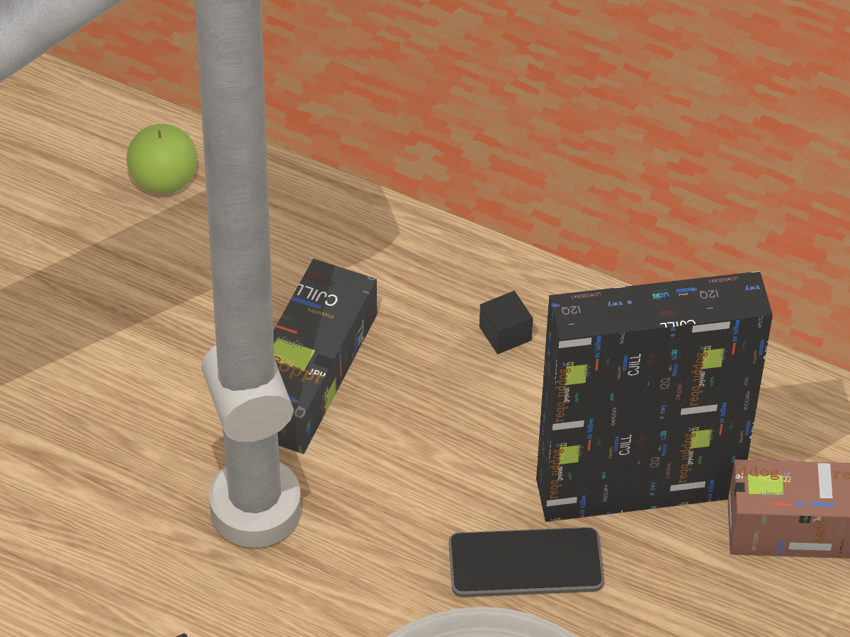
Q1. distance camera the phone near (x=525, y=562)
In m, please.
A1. The camera sees the phone near (x=525, y=562) at a depth of 2.59 metres.

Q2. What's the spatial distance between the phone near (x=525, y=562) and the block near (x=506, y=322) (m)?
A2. The distance from the phone near (x=525, y=562) to the block near (x=506, y=322) is 0.26 metres.

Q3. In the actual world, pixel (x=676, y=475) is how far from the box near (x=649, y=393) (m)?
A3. distance from pixel (x=676, y=475) to the box near (x=649, y=393) is roughly 0.14 metres

